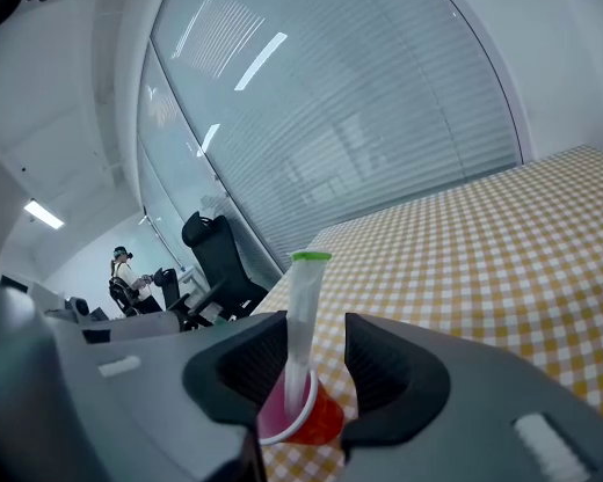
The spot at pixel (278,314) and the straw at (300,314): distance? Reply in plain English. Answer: The distance separating the spot at pixel (278,314) and the straw at (300,314) is roughly 0.6 inches.
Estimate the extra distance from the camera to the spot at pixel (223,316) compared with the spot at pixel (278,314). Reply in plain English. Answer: Subtracting the depth of the spot at pixel (278,314) from that of the spot at pixel (223,316) gives 36.2 inches.
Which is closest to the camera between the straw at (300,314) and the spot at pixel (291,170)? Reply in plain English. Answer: Comparing the straw at (300,314) and the spot at pixel (291,170), the smaller distance from the camera belongs to the straw at (300,314).
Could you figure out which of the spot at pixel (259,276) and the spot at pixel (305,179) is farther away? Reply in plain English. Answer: Seen from the camera, of the spot at pixel (259,276) and the spot at pixel (305,179) the further one is the spot at pixel (259,276).
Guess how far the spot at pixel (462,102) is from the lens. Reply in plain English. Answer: From where the picture was taken, the spot at pixel (462,102) is about 8.7 inches away.
